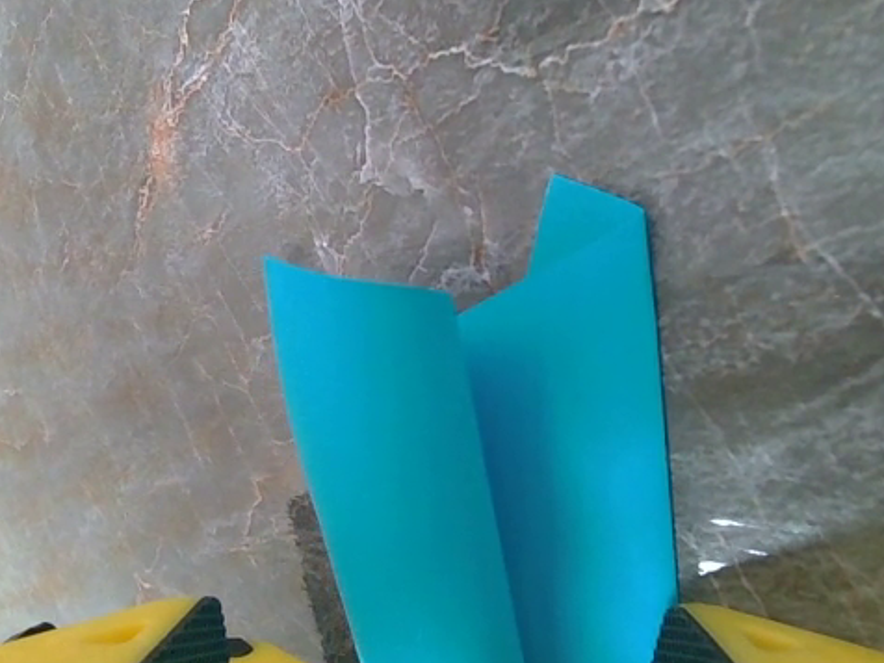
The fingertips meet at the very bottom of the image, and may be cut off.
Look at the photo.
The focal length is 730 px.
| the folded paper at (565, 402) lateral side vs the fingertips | right |
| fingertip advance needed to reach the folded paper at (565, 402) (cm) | 0.9 |
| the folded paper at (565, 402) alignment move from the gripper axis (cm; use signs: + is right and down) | (1.5, -2.9) |
